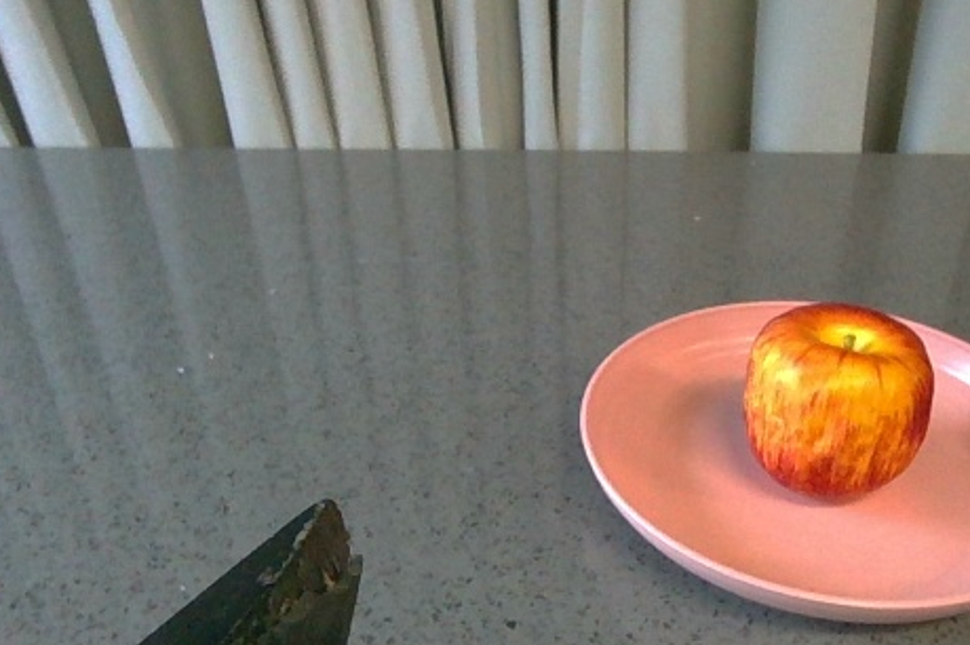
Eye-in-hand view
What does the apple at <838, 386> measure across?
7 cm
